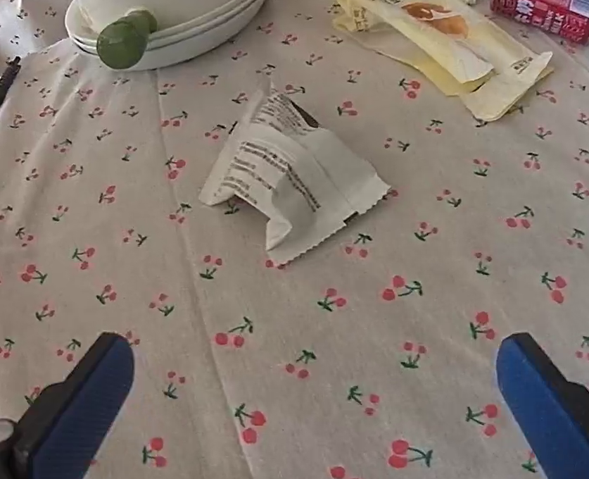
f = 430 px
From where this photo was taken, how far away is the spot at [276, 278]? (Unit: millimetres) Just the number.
200
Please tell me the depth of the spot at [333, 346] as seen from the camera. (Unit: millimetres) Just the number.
180
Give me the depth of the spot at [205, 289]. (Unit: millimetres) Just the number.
201
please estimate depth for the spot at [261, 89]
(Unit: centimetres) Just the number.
27.0
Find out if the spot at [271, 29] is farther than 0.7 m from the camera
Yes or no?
no
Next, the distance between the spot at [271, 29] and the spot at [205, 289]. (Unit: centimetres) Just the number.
21.0
